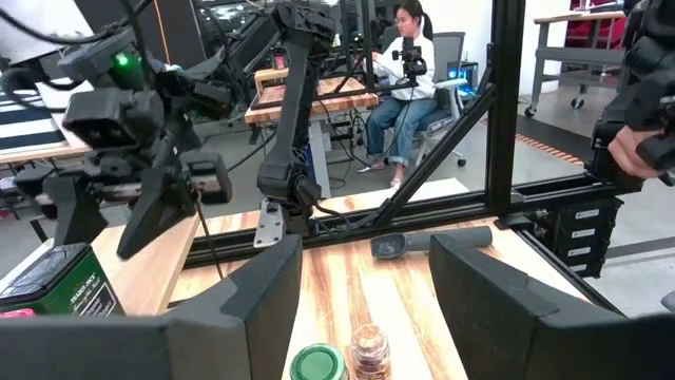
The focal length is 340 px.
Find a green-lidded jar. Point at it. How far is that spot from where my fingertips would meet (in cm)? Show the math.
Where the fingertips would meet: pixel (371, 252), depth ≈ 11.0 cm
Green-lidded jar: pixel (320, 364), depth ≈ 27.7 cm
Forward = object depth - fingertip depth = 27.7 - 11.0 = 16.7 cm
Right of the fingertips ≈ -2.6 cm
Down from the fingertips ≈ 12.0 cm
Straight-line distance = sqrt(forward^2 + right^2 + down^2) = sqrt(16.7^2 + (-2.6)^2 + 12.0^2) = 20.7 cm
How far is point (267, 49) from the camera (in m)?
0.500
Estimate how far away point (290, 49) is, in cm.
56.1
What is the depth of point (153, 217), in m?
0.290
